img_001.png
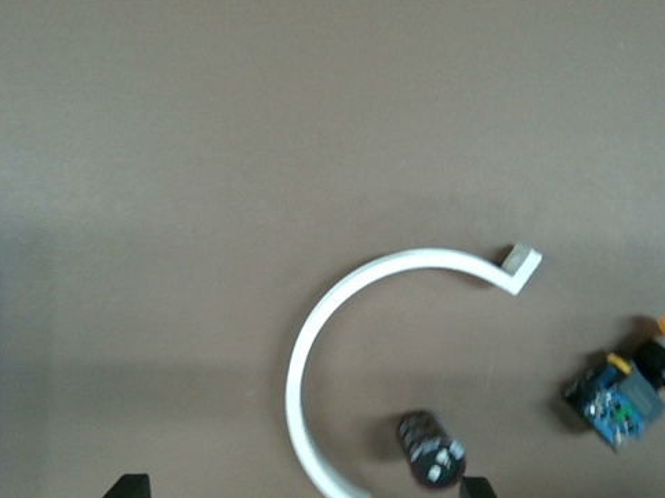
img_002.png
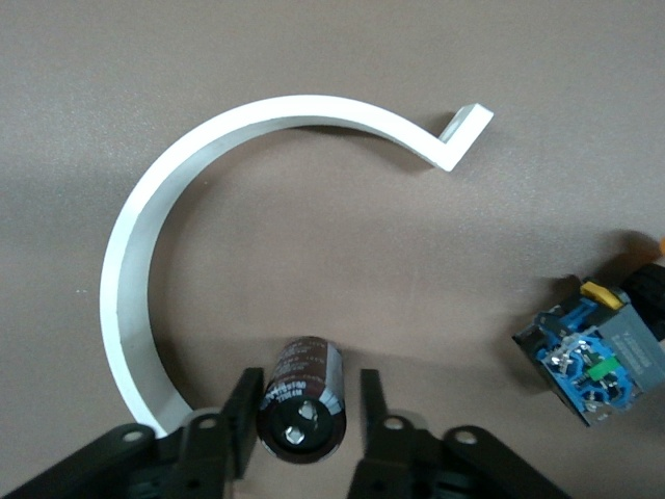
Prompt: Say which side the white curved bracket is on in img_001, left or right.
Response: right

